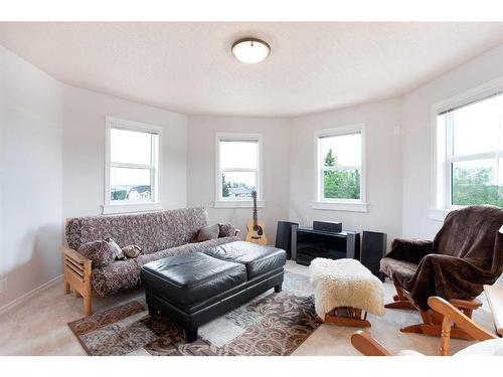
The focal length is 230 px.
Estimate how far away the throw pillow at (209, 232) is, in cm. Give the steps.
Edges: (197, 235), (219, 230)
Actual span ≈ 32.5 cm
Apparent span = sqrt((219 - 197)^2 + (235 - 230)^2) = 23 px
Depth = focal length * actual span / apparent span = 230 * 32.5 / 23 = 325.0 cm
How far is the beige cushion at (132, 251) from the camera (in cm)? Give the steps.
Edges: (122, 251), (141, 251)
Actual span ≈ 20.6 cm
Apparent span = 141 - 122 = 19 px
Depth = focal length * actual span / apparent span = 230 * 20.6 / 19 = 249.4 cm
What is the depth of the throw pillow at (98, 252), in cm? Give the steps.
Edges: (78, 251), (112, 251)
Actual span ≈ 31.3 cm
Apparent span = 112 - 78 = 34 px
Depth = focal length * actual span / apparent span = 230 * 31.3 / 34 = 211.7 cm
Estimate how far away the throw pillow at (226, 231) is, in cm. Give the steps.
Edges: (219, 230), (235, 230)
Actual span ≈ 23.9 cm
Apparent span = 235 - 219 = 16 px
Depth = focal length * actual span / apparent span = 230 * 23.9 / 16 = 343.6 cm
